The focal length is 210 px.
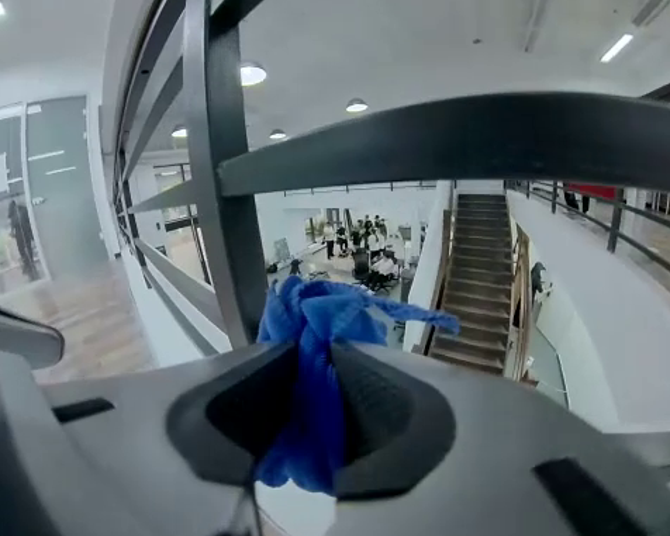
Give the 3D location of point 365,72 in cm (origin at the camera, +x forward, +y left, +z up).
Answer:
(416.2, -94.0, 505.4)

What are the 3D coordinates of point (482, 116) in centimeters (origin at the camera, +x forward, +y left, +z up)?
(14.4, -13.9, 13.1)

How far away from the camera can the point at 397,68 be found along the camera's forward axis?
3908mm

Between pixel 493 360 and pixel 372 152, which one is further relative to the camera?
pixel 493 360

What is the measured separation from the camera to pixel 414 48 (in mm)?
3210

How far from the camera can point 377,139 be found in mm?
141

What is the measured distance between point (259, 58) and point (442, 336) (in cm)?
645.8

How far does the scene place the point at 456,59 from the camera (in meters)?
3.260

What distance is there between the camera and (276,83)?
4.004 meters

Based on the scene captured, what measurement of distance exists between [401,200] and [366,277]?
100.13 inches

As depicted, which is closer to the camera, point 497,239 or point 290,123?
point 497,239

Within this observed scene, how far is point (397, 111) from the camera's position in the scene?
0.138m

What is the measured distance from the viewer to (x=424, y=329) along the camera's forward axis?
3059mm

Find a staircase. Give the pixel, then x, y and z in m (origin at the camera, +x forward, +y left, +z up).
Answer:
[479,291], at (3.609, -2.655, -0.502)

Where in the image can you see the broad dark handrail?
(521,141)

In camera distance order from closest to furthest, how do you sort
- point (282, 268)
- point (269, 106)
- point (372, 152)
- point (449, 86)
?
point (372, 152)
point (449, 86)
point (269, 106)
point (282, 268)

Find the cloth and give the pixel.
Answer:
(314, 366)

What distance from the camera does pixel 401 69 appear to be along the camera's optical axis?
3906 mm

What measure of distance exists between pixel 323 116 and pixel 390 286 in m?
5.751

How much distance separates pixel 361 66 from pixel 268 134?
3987 millimetres
